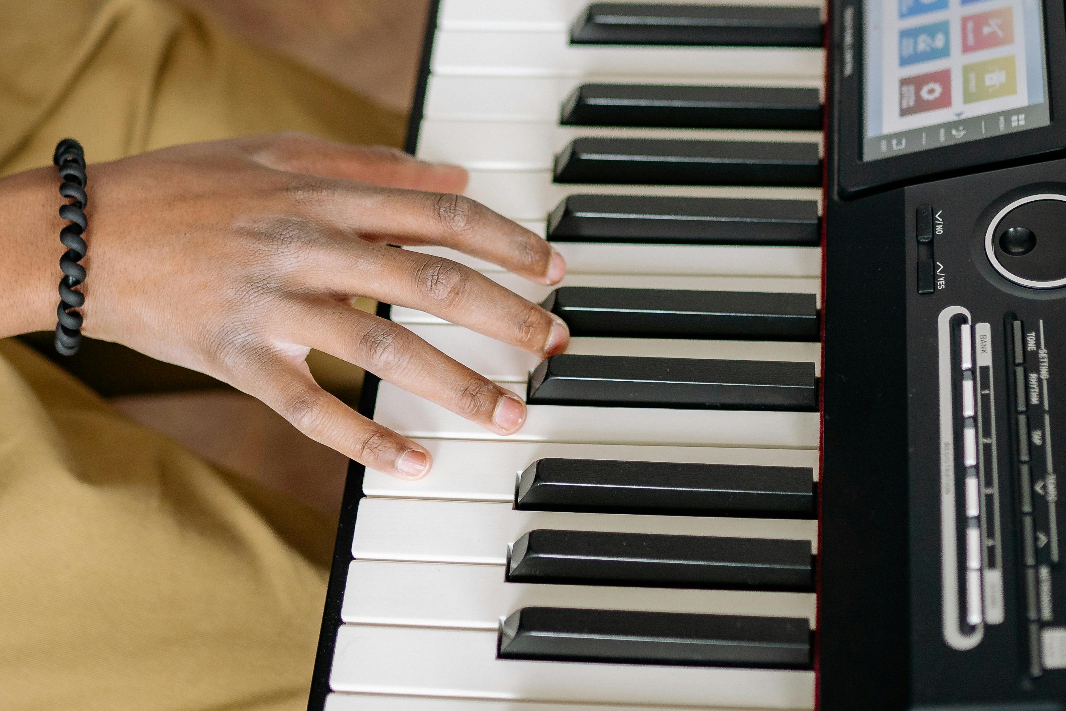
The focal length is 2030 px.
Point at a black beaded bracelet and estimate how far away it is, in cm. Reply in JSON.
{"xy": [72, 243], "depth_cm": 63.2}
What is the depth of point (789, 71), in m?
0.72
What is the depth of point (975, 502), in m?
0.57
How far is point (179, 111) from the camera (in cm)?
82.2
